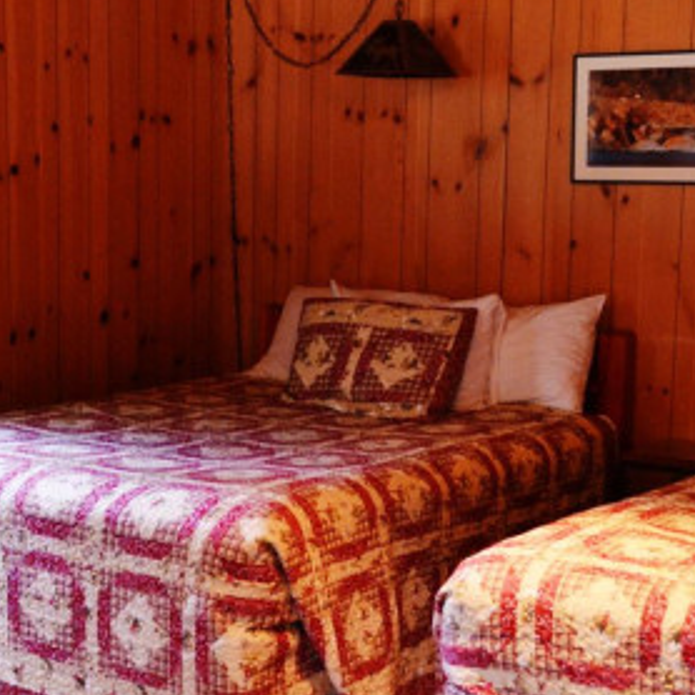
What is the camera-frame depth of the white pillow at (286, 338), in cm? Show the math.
Opposite edges: (320, 286), (260, 378)
Physical size across the view ≈ 36.5 cm
Size in the image = √((320 − 260)² + (378 − 286)²) = 110 px
Focal length ≈ 1480 px
Distance from the camera = focal length × physical size ÷ size in the image = 1480 × 36.5 ÷ 110 = 491.1 cm
